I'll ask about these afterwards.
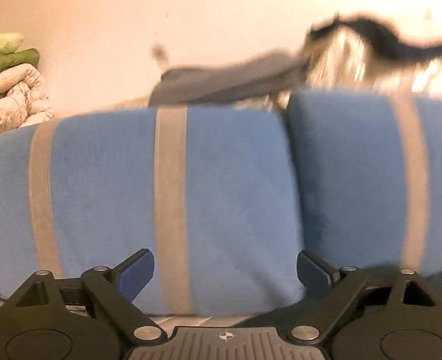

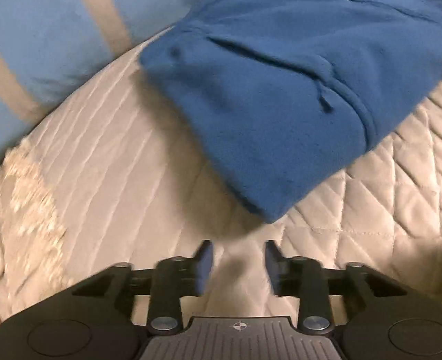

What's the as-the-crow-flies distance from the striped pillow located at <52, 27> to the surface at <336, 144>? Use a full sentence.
As the crow flies, the striped pillow located at <52, 27> to the surface at <336, 144> is 15.7 in.
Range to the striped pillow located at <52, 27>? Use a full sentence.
Seen from the camera, the striped pillow located at <52, 27> lies at a depth of 10.2 in.
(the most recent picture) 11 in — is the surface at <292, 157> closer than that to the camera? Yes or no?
yes
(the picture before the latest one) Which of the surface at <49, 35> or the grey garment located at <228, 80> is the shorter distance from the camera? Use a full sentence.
Of the surface at <49, 35> and the grey garment located at <228, 80>, the camera is closer to the grey garment located at <228, 80>.
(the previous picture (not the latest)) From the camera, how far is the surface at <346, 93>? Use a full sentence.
The depth of the surface at <346, 93> is 14.8 in.
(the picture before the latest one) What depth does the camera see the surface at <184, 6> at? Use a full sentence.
The distance from the camera to the surface at <184, 6> is 22.0 in.
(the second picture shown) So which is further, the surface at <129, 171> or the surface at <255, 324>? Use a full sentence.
Of the surface at <129, 171> and the surface at <255, 324>, the one farther from the camera is the surface at <129, 171>.
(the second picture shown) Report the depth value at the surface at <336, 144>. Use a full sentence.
The surface at <336, 144> lies at roughly 5.8 in from the camera.
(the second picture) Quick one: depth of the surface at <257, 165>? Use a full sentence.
The scene depth at the surface at <257, 165> is 6.0 in.
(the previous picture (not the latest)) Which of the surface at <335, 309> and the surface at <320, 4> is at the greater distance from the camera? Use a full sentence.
Measured from the camera, the farther of the surface at <335, 309> and the surface at <320, 4> is the surface at <320, 4>.
